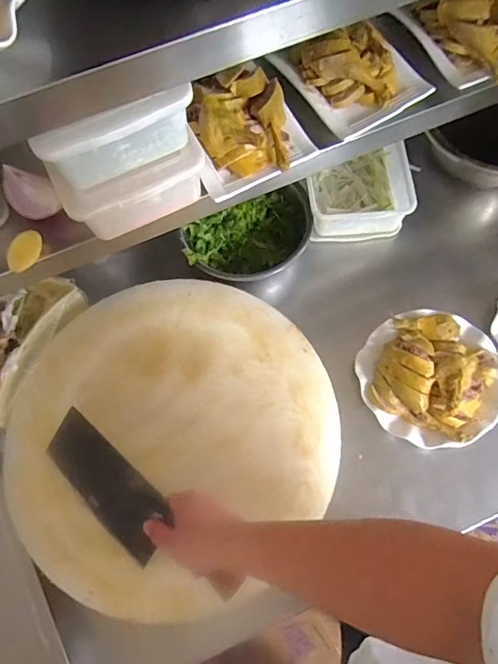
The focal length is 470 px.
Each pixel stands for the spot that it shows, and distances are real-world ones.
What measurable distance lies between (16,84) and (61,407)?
0.42 metres

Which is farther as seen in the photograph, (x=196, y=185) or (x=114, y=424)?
(x=114, y=424)

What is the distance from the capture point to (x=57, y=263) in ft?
2.56

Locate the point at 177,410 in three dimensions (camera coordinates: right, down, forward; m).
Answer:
(-0.103, 0.113, 0.674)

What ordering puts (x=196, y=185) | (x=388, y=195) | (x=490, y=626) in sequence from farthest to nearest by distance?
(x=388, y=195)
(x=196, y=185)
(x=490, y=626)

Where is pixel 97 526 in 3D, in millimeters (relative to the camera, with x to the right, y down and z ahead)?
(-204, 262, 629)

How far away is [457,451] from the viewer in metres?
0.67

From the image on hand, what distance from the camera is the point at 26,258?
1.890ft

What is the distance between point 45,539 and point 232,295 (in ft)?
1.39

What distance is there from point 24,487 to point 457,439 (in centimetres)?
60.5

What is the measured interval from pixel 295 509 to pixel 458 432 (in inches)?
10.22

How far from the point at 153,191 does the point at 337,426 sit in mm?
394

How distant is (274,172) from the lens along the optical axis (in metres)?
0.59

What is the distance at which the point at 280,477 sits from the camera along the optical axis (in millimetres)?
632

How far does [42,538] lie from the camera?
613 mm

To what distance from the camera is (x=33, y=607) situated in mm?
611

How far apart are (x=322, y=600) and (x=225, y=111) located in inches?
21.66

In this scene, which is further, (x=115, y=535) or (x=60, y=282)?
(x=60, y=282)

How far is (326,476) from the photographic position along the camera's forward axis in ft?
2.06

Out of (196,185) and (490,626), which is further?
(196,185)

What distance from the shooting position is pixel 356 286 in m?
0.80

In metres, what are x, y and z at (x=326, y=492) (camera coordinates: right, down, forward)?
(0.103, 0.213, 0.621)

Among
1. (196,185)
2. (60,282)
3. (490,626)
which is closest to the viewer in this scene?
(490,626)
